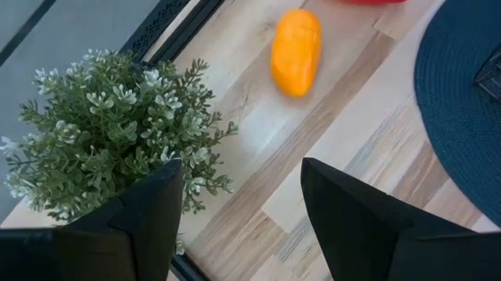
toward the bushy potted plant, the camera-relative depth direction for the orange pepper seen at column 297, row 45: closer
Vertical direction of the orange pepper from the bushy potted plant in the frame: up
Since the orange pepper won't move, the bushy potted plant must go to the right in the image to meet it.
